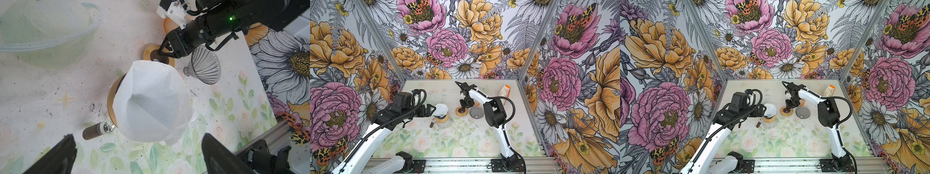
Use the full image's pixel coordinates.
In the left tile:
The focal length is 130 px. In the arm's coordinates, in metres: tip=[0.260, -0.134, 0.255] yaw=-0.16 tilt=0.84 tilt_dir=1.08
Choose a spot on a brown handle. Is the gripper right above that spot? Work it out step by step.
Brown handle: pixel (90, 132)
Spot straight below the gripper: (120, 132)
Error right in the image ≈ -0.027 m
Error up in the image ≈ -0.013 m
Image right, in the arm's axes = (cos(yaw), sin(yaw)) = (cos(-0.16), sin(-0.16)) = (0.987, -0.159)
Image up, in the arm's axes = (-sin(yaw), cos(yaw)) = (0.159, 0.987)
Move = error right × image right + error up × image up = -0.027 × (0.987, -0.159) + (-0.013) × (0.159, 0.987) = (-0.029, -0.009) m
Target = tip + move = (0.260, -0.134) + (-0.029, -0.009) = (0.231, -0.143) m
Length of the move = √((-0.029)² + (-0.009)²) = 0.030 m
Lined up (within 0.02 m)? 0.030 ≥ 0.02, so no
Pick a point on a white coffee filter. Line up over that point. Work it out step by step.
White coffee filter: pixel (151, 103)
Spot straight below the gripper: (120, 132)
Error right in the image ≈ 0.064 m
Error up in the image ≈ 0.035 m
Image right, in the arm's axes = (cos(yaw), sin(yaw)) = (cos(-0.16), sin(-0.16)) = (0.987, -0.159)
Image up, in the arm's axes = (-sin(yaw), cos(yaw)) = (0.159, 0.987)
Move = error right × image right + error up × image up = 0.064 × (0.987, -0.159) + 0.035 × (0.159, 0.987) = (0.069, 0.024) m
Target = tip + move = (0.260, -0.134) + (0.069, 0.024) = (0.329, -0.110) m
Length of the move = √(0.069² + 0.024²) = 0.073 m
Lined up to begin with (within 0.02 m)? 0.073 ≥ 0.02, so no
